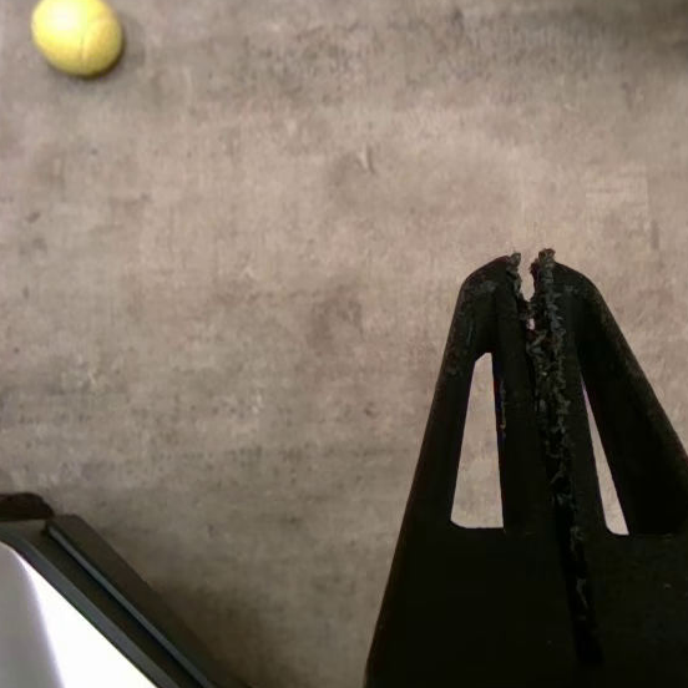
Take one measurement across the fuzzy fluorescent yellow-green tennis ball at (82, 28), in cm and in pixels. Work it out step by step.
True size ≈ 6.2 cm
Opposite edges: (40, 50), (113, 13)
Size in the image = sqrt((113 - 40)^2 + (50 - 13)^2) = 82 px
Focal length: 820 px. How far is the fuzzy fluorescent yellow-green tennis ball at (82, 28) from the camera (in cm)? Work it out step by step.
Distance from the camera = focal length * true size / size in the image = 820 * 6.2 / 82 = 62.0 cm
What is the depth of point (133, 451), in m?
0.606
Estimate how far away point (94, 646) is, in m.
0.355
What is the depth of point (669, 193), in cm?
64.7
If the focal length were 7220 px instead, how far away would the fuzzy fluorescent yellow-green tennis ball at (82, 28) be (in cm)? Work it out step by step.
Distance from the camera = focal length * true size / size in the image = 7220 * 6.2 / 82 = 545.9 cm
